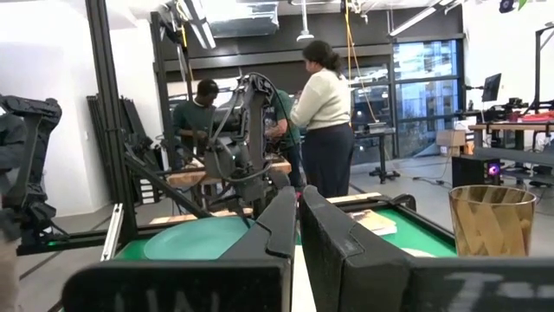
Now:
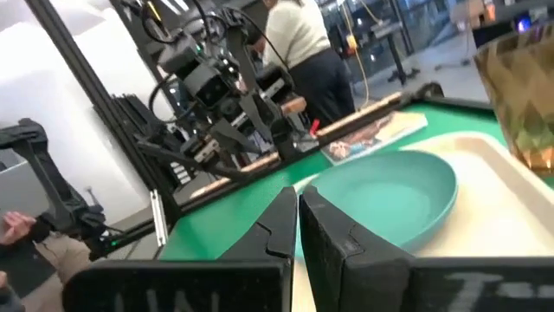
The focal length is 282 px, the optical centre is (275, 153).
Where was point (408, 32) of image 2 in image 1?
[398, 138]
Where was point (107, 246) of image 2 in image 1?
[43, 244]
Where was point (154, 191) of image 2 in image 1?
[120, 204]
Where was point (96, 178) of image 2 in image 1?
[56, 165]
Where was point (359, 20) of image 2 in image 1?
[360, 112]
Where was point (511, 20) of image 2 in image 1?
[484, 161]
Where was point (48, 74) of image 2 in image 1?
[60, 52]
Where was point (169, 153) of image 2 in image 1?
[150, 173]
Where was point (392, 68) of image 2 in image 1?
[376, 164]
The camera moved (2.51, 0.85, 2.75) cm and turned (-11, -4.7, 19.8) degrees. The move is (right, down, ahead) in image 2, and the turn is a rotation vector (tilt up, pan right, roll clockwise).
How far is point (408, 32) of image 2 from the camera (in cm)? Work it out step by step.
In image 1: (398, 138)
Lens distortion: small
With the camera's turn undone = (398, 138) rotated by (11, 4.7, -19.8) degrees = (409, 33)
Parallax in x = 409 − 408 = 1 px, too small to triangulate
Depth ≈ 430.8 cm
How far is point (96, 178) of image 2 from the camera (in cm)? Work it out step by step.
In image 1: (56, 165)
Lens distortion: small
With the camera's turn undone = (56, 165) rotated by (11, 4.7, -19.8) degrees = (100, 178)
Parallax in x = 100 − 96 = 4 px, too small to triangulate
Depth ≈ 374.7 cm
